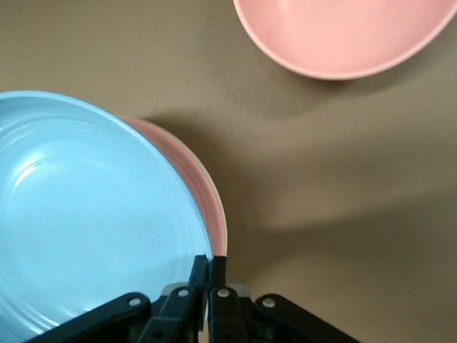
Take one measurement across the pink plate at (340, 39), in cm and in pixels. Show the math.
True size ≈ 9.9 cm
Edge pixels: (253, 39), (431, 39)
Size in pixels = 431 − 253 = 178 px
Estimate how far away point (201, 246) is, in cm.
18.4
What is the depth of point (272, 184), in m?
0.231
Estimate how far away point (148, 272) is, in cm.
19.8
